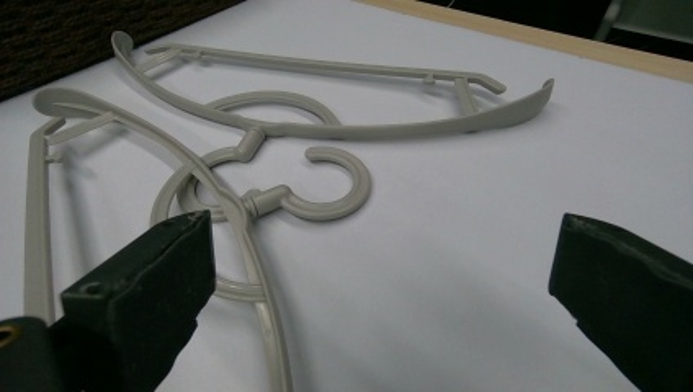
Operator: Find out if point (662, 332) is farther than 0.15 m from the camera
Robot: No.
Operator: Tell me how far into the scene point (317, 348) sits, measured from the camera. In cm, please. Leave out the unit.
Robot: 16.5
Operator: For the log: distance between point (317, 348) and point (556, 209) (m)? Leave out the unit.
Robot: 0.158
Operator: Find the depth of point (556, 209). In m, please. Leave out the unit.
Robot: 0.209
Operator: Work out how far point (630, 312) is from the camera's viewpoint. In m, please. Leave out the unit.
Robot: 0.070
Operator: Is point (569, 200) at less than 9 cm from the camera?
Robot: No.
